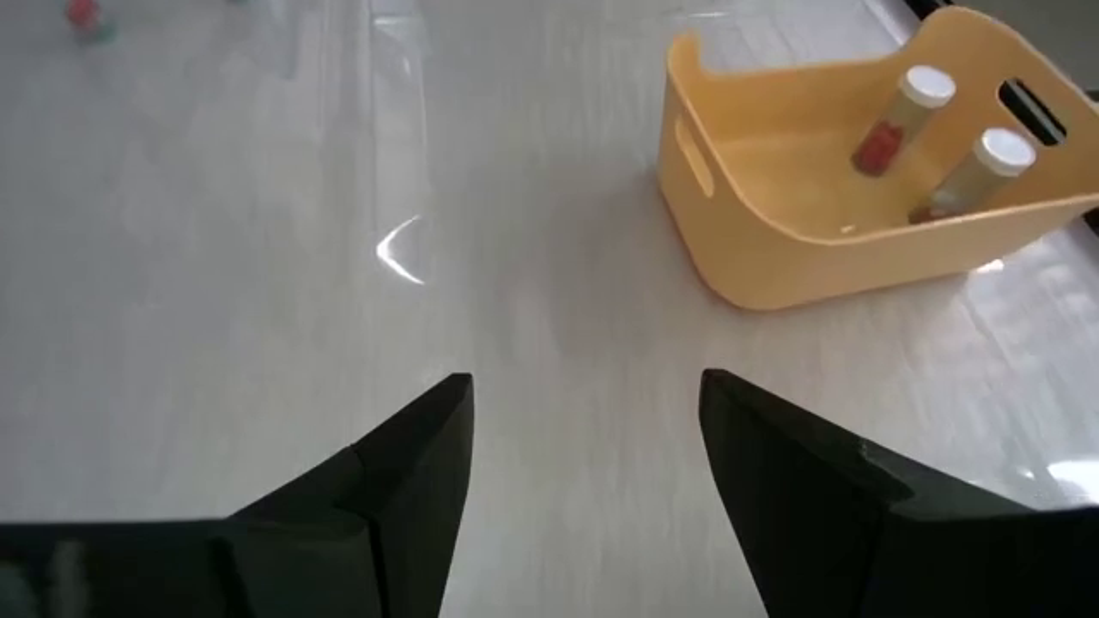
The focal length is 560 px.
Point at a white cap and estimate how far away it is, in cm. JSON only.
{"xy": [929, 88], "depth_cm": 29.4}
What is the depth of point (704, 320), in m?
0.28
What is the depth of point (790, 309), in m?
0.29
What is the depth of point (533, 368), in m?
0.27
